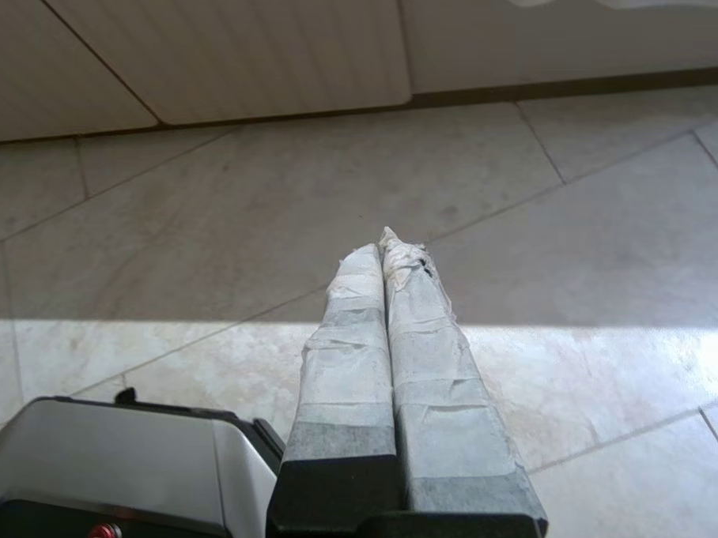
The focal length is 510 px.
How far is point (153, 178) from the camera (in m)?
0.91
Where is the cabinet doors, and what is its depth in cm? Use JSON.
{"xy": [187, 54], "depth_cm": 70.1}
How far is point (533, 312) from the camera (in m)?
0.70
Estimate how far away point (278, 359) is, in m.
0.76
